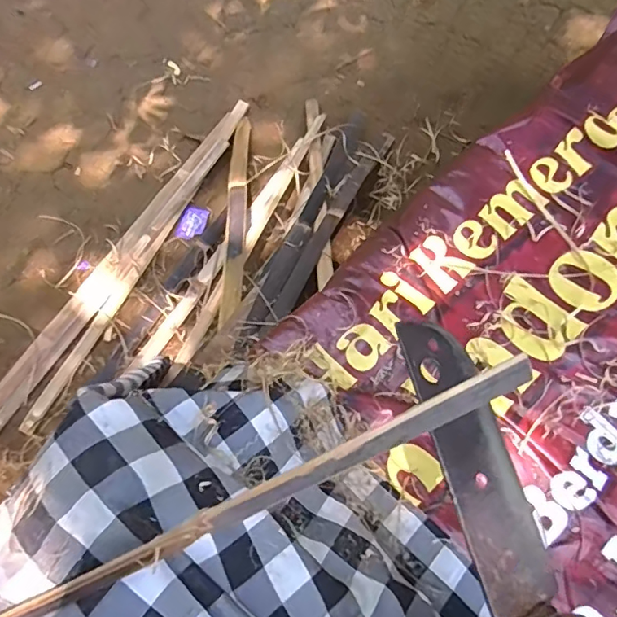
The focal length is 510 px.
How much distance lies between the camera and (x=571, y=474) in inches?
21.70

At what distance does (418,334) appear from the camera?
1.350 ft

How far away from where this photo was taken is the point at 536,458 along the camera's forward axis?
1.817ft

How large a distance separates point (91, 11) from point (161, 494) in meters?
1.45

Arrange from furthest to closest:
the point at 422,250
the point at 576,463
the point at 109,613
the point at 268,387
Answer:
the point at 422,250
the point at 576,463
the point at 268,387
the point at 109,613

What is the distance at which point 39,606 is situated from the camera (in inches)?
13.24

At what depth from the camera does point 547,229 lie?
2.196 ft

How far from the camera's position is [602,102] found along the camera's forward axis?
73.0 centimetres

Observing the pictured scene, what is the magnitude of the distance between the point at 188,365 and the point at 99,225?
19.15 inches

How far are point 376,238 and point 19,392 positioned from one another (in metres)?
0.78

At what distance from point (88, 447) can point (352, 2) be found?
1408 millimetres

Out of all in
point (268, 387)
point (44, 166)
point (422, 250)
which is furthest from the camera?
point (44, 166)

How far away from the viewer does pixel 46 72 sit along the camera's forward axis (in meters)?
1.30

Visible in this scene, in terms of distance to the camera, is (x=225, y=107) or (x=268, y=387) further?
(x=225, y=107)

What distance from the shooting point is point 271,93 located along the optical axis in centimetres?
127.6

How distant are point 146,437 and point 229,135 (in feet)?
3.17

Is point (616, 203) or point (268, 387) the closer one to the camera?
point (268, 387)

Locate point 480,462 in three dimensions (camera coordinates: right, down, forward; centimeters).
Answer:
(12.8, 11.4, 38.1)

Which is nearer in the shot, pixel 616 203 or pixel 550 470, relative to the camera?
pixel 550 470

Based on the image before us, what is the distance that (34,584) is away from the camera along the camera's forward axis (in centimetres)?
34.7

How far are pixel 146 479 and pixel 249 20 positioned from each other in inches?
52.69

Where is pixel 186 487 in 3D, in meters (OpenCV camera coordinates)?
(-0.091, 0.135, 0.386)

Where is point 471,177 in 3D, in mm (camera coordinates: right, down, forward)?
(224, -180, 708)
